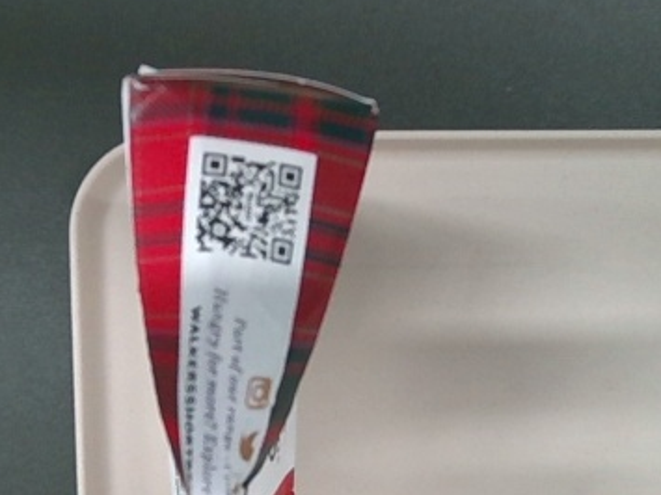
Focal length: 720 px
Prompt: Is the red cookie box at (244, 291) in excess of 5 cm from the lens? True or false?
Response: True.

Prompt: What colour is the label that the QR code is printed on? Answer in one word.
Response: White

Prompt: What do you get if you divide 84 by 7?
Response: 84 divided by 7 is 12.

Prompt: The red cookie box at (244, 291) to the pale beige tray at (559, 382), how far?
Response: ~21.1 cm

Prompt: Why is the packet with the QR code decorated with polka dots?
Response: It's tartan, not polka dots.

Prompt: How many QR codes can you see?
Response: There is one QR code.

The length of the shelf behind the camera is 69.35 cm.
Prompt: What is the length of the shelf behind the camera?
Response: 69.35 cm

